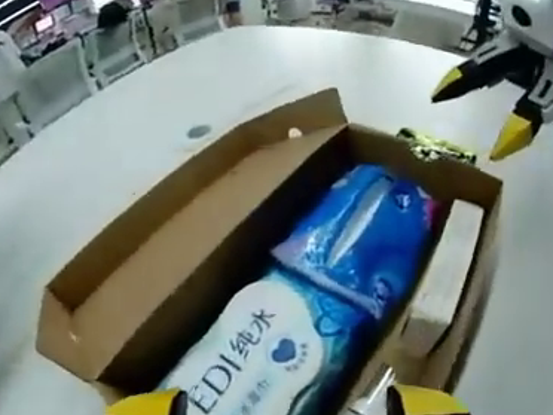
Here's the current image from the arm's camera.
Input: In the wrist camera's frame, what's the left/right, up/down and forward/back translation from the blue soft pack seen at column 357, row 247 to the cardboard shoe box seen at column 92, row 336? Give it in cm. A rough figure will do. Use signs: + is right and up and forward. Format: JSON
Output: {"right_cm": -19, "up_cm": -6, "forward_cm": -3}
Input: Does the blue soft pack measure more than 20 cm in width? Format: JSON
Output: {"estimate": false}
